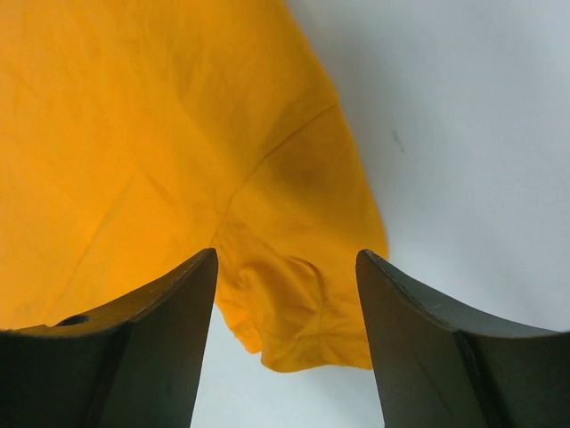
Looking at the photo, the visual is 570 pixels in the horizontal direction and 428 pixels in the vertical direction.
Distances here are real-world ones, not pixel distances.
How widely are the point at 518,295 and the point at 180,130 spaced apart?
0.730ft

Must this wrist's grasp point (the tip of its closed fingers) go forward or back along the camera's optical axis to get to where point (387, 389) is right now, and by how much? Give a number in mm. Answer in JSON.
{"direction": "back", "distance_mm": 44}

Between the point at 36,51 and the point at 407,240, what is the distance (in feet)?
0.91

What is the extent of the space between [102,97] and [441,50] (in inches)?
8.34

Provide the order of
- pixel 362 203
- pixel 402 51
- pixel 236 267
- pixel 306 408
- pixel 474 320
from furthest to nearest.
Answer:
pixel 306 408 → pixel 236 267 → pixel 362 203 → pixel 402 51 → pixel 474 320

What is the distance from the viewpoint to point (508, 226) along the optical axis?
0.599 ft

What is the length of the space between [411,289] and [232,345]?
0.23 metres

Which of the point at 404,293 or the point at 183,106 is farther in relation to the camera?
the point at 183,106

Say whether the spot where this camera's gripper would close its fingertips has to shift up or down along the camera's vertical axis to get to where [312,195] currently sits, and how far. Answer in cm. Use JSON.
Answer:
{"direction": "up", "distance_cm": 2.9}

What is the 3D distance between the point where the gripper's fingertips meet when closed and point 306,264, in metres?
0.08

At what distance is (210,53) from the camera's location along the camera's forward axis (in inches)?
7.47

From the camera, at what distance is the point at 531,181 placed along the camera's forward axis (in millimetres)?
172

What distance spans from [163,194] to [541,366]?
0.24 metres

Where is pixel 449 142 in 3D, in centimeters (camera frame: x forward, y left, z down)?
(17.9, -8.3, -3.8)

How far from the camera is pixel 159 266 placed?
28.0 centimetres

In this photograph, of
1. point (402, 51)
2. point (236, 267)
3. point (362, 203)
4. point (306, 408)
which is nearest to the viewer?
point (402, 51)

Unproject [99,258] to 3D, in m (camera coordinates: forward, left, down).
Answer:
(0.305, 0.167, 0.037)

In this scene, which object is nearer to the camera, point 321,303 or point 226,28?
point 226,28

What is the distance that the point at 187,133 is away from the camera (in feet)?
0.72

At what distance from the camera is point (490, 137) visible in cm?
17.1

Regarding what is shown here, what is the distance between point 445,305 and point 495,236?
0.12 meters

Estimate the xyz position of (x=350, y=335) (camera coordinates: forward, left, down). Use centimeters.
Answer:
(23.5, -4.1, 8.0)

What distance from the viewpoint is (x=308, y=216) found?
0.703 feet

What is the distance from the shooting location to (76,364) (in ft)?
0.17

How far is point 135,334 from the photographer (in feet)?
0.24

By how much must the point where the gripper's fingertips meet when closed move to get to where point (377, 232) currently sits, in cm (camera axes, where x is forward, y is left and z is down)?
(5.9, -5.4, -0.7)
